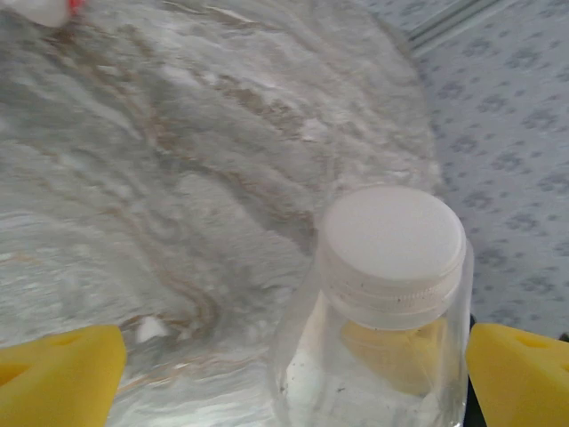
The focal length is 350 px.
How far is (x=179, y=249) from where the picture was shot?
11.17 inches

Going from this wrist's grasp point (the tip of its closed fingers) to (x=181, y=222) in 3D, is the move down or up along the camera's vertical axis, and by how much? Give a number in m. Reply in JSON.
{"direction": "up", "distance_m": 0.028}

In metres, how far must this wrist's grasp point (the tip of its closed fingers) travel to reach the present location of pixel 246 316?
0.232

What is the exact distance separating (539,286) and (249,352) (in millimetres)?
570

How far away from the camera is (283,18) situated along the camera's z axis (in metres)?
0.435

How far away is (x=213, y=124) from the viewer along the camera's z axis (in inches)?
13.03

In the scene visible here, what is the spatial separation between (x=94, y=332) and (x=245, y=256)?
243mm

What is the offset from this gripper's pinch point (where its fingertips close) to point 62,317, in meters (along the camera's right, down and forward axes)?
(-0.147, 0.031, 0.129)

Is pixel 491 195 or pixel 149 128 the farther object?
pixel 491 195

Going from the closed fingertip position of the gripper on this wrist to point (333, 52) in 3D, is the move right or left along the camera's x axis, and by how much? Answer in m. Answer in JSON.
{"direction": "right", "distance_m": 0.063}

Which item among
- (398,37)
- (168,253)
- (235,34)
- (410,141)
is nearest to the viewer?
(168,253)

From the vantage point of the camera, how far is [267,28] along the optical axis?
411 mm

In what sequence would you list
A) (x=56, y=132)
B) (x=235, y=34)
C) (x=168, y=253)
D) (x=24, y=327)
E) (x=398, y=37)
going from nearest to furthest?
(x=24, y=327) < (x=56, y=132) < (x=168, y=253) < (x=235, y=34) < (x=398, y=37)

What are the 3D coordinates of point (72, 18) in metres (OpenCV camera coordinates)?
(-0.164, -0.148, 0.262)

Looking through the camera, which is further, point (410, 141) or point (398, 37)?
point (398, 37)

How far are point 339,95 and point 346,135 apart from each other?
5.8 cm

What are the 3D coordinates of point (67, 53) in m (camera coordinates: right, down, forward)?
(-0.163, -0.118, 0.254)

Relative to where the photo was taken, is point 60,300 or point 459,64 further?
point 459,64

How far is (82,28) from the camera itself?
26.5 cm

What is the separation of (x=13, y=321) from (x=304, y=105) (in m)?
0.350

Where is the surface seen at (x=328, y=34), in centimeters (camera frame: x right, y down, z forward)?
(5.7, -25.8, 49.8)

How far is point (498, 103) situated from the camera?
0.649 metres

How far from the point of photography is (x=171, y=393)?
25.7cm

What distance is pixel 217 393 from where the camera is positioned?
28.1 cm

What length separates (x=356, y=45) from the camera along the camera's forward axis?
54.3 centimetres

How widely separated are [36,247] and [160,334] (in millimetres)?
103

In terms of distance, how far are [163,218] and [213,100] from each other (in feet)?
0.427
